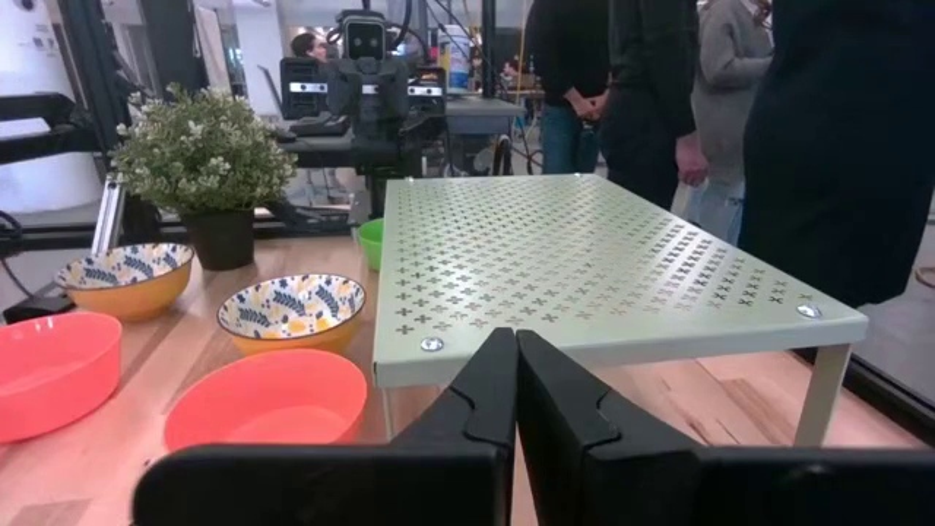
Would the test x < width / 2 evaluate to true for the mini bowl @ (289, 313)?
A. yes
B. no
A
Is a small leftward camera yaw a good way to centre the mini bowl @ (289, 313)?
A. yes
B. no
A
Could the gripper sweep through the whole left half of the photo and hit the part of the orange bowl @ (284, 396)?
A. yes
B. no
A
